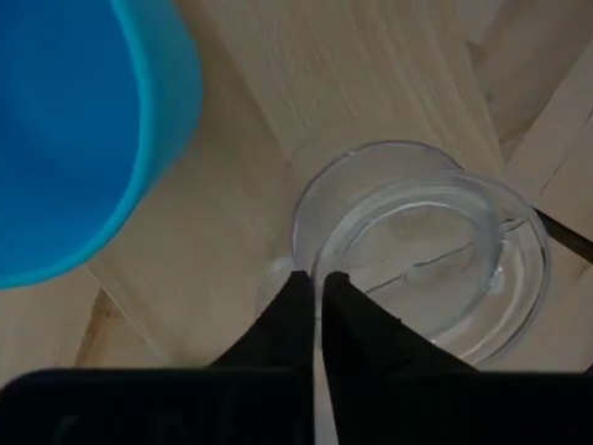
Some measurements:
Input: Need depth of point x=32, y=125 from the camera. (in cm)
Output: 15
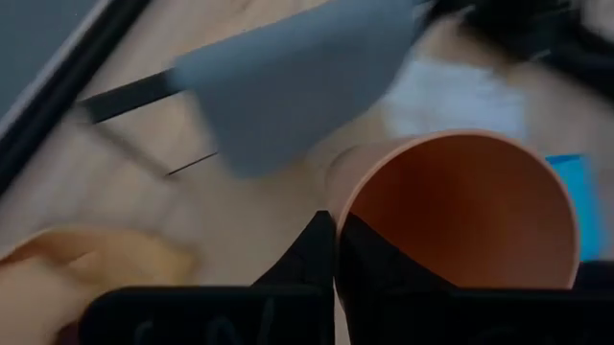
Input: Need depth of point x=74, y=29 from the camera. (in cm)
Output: 29
